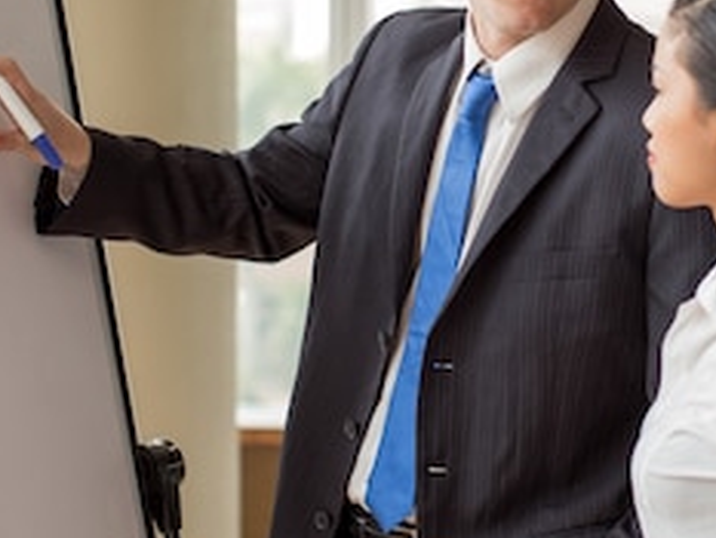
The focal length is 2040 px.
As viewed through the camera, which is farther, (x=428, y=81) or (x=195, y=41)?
(x=195, y=41)

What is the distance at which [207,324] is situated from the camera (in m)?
4.33

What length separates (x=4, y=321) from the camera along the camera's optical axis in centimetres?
242

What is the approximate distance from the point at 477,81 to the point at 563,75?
111 millimetres

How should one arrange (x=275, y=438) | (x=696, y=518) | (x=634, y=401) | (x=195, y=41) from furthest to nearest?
(x=275, y=438), (x=195, y=41), (x=634, y=401), (x=696, y=518)

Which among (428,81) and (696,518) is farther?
(428,81)

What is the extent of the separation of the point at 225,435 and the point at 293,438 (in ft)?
6.93

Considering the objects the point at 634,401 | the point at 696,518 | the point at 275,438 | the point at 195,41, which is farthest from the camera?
the point at 275,438

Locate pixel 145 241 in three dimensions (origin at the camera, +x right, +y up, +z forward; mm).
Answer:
(-255, 34, 2474)

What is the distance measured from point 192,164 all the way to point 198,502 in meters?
1.95

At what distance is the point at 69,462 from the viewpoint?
247cm

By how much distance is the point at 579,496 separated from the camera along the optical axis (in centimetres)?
219

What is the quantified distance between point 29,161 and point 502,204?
60cm

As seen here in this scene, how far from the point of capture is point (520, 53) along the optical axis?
2.28 m

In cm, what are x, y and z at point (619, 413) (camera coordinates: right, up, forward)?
(28, -16, 219)

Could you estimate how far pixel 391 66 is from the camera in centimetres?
249

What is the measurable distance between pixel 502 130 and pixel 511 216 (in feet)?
0.43

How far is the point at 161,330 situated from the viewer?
4.15 meters

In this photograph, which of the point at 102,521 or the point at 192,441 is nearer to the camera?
the point at 102,521

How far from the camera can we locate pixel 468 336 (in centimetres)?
221

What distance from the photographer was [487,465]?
2.19m

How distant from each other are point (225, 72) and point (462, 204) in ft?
7.18

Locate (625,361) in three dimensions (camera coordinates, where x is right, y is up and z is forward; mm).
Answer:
(286, -99, 2177)
